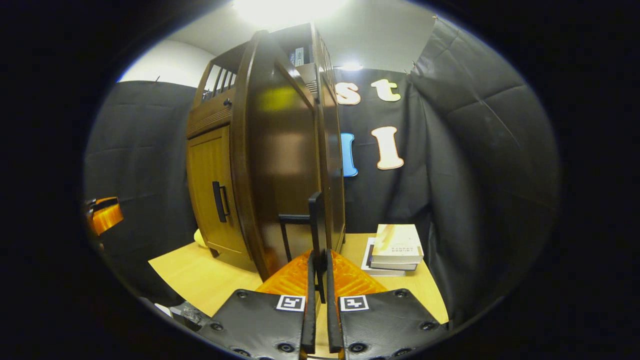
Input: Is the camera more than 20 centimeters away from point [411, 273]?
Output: yep
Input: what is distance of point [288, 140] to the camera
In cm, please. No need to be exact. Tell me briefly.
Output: The depth is 16 centimeters.
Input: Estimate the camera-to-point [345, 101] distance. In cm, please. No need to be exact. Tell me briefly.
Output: Around 97 centimeters.
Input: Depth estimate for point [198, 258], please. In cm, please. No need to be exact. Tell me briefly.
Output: The depth is 52 centimeters.
